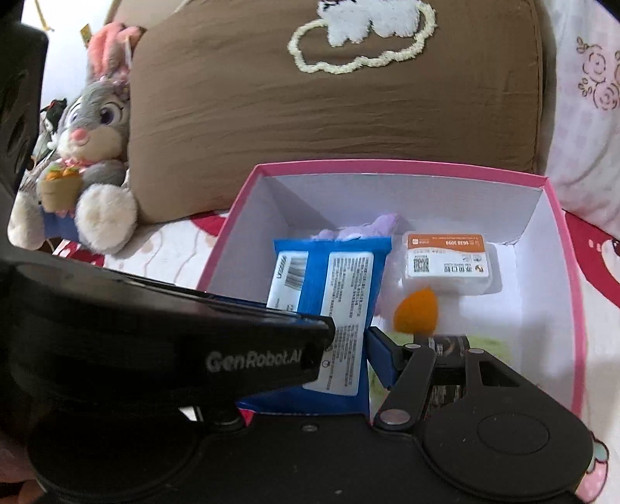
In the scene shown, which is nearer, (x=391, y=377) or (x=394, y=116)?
(x=391, y=377)

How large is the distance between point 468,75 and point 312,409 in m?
0.288

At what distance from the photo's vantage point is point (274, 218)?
32.2cm

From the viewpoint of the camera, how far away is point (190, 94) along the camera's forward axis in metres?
0.309

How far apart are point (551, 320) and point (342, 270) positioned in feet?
0.588

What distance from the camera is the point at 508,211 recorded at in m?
0.228

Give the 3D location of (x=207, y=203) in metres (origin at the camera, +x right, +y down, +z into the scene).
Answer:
(-0.148, -0.096, 0.397)

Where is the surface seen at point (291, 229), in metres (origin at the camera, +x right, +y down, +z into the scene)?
(-0.021, -0.049, 0.358)

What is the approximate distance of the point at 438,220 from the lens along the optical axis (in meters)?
0.271

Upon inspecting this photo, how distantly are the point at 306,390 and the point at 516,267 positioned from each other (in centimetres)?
26.5

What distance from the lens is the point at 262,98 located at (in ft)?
0.918

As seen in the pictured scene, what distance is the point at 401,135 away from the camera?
254mm

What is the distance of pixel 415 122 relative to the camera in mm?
240

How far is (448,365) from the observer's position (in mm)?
84

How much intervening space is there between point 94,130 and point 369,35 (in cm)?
47.7

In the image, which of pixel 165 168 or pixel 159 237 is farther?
pixel 159 237

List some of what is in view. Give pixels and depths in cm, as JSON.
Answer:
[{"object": "grey bunny plush", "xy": [89, 155], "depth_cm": 38.5}, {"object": "orange label", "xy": [446, 264], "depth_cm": 24.8}, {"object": "box", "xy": [407, 169], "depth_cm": 23.0}]

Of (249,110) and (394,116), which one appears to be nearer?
(394,116)
